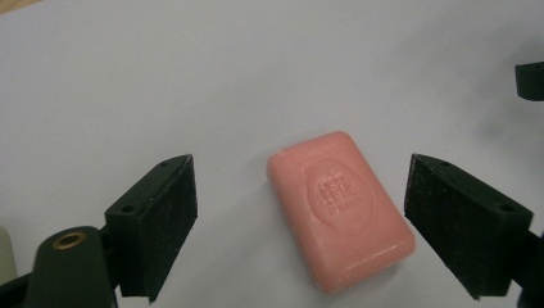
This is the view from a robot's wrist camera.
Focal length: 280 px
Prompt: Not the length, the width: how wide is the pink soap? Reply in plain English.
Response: It's about 51 millimetres across.

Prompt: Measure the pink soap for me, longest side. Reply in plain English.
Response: Maybe 73 millimetres.

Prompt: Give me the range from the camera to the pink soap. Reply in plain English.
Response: The camera is 131 millimetres from the pink soap.

